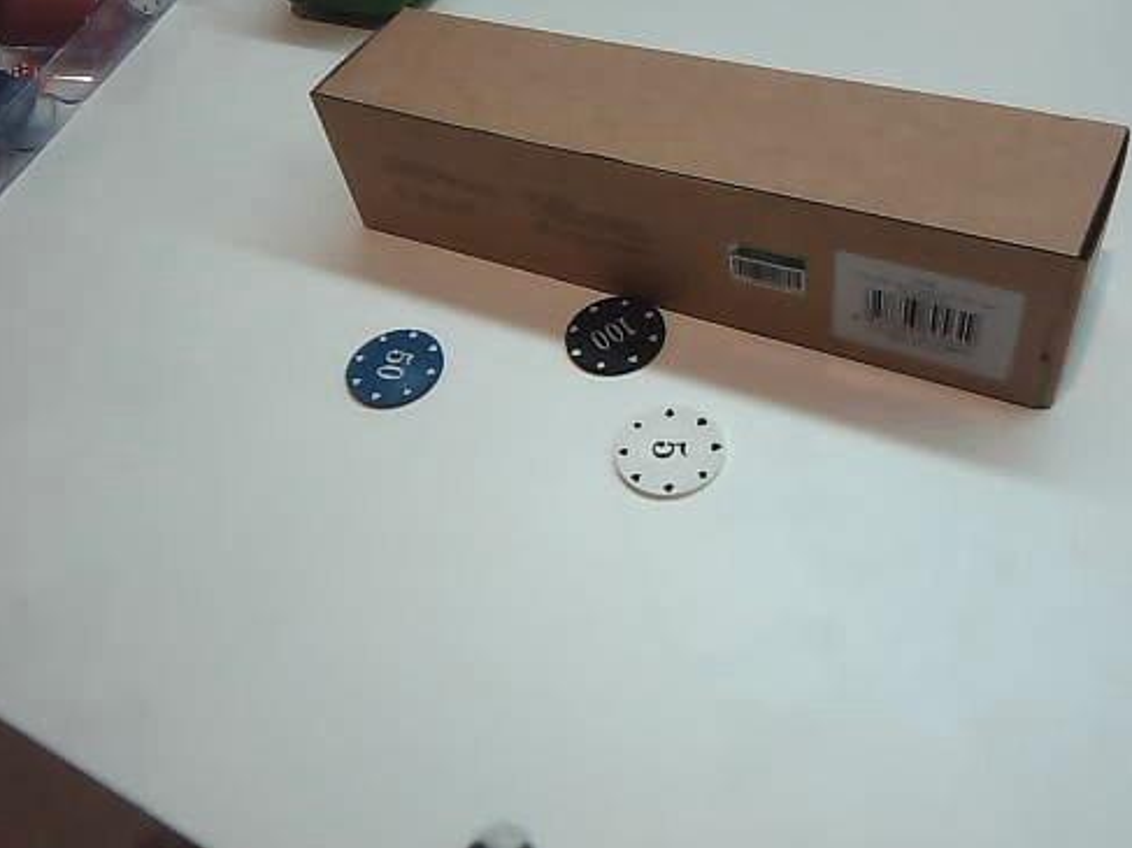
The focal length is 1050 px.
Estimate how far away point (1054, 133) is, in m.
0.337
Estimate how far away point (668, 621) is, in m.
0.327
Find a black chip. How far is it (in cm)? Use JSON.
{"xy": [617, 335], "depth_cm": 40.3}
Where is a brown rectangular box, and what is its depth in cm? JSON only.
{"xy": [726, 207], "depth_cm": 35.4}
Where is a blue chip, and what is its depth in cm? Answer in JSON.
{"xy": [396, 368], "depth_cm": 41.1}
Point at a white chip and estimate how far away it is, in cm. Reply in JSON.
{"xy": [670, 451], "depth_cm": 36.5}
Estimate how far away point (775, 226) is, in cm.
35.0
